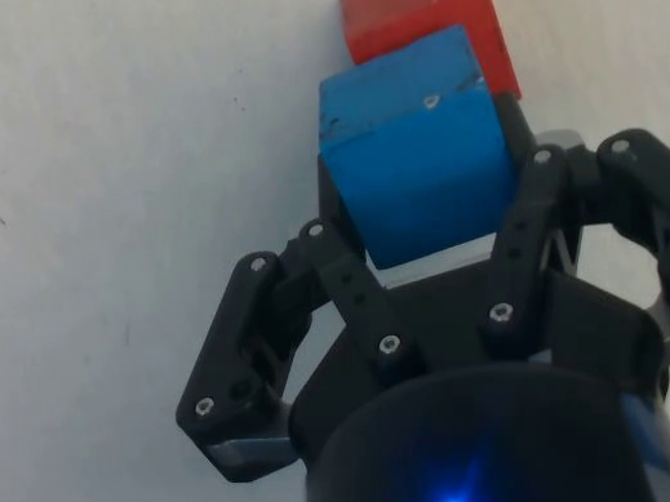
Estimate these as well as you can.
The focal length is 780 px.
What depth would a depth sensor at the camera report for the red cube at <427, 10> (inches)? 10.3 in
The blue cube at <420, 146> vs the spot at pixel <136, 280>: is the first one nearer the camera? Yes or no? yes
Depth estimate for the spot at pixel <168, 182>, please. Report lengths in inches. 14.0 in
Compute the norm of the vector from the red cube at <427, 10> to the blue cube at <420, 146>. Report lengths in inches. 3.2 in
